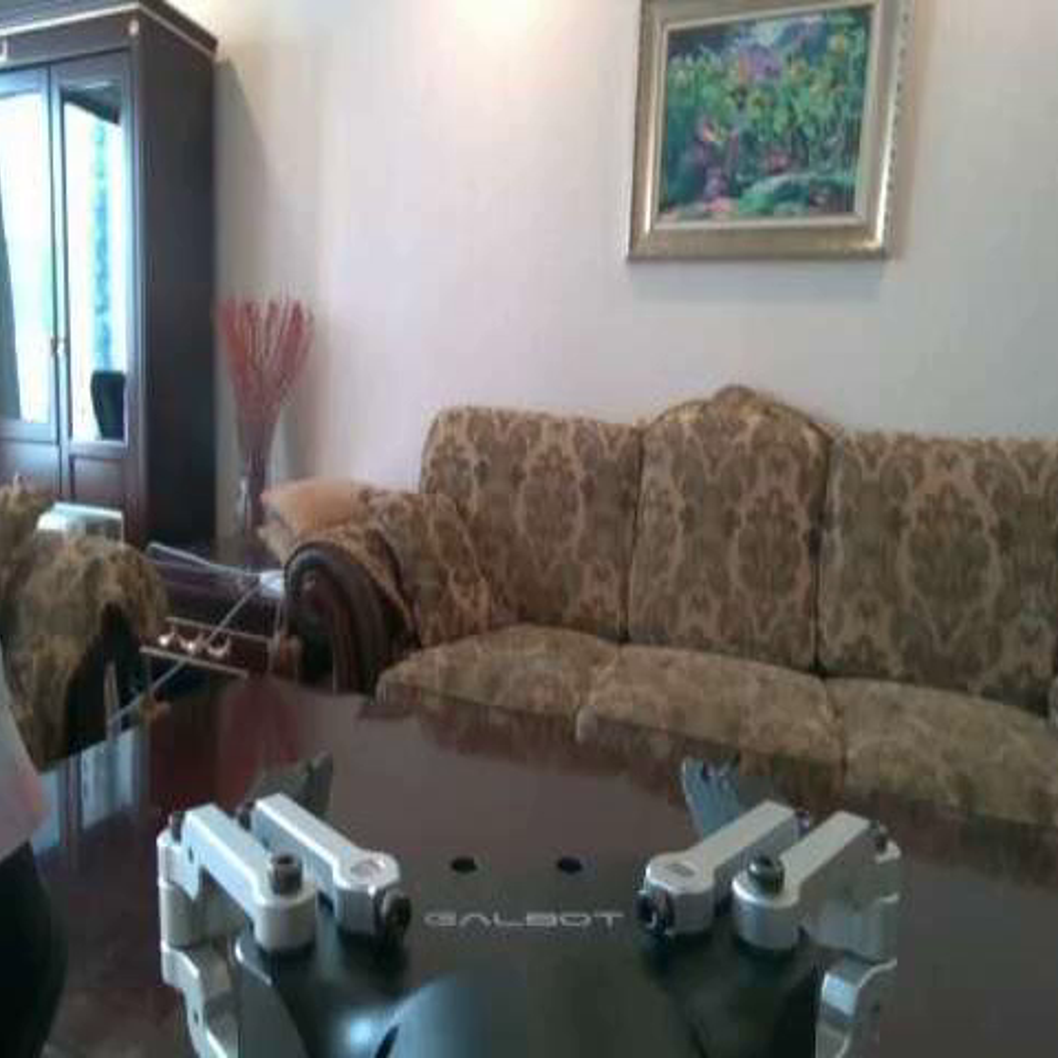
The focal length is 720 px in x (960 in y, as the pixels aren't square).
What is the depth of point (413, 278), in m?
2.840
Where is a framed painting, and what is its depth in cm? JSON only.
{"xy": [768, 98], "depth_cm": 229.9}
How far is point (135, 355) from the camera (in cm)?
282.3
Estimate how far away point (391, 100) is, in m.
2.810
